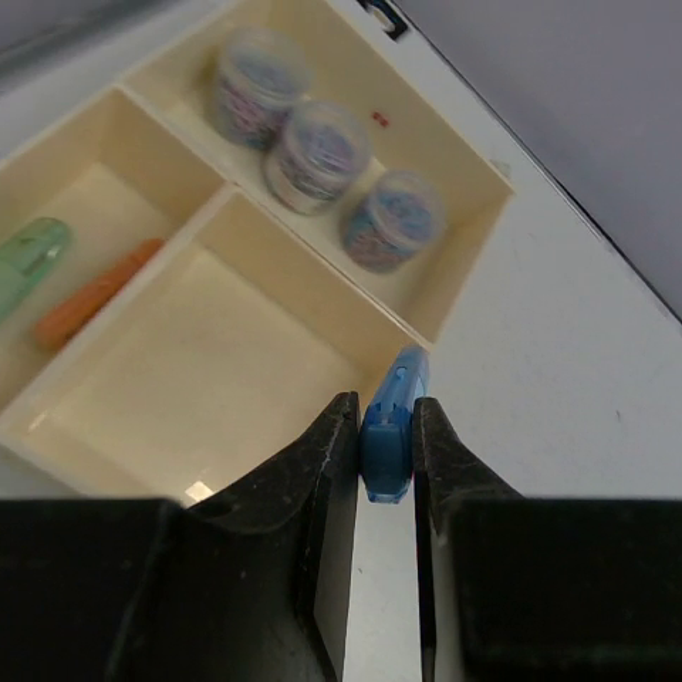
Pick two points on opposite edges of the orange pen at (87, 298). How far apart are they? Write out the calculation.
True span: about 8.3 cm
Edge pixels: (39, 345), (150, 239)
Apparent span = sqrt((150 - 39)^2 + (345 - 239)^2) = 153 px
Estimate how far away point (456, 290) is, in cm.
37.6
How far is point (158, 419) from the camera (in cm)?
30.9
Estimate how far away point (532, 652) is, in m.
0.03
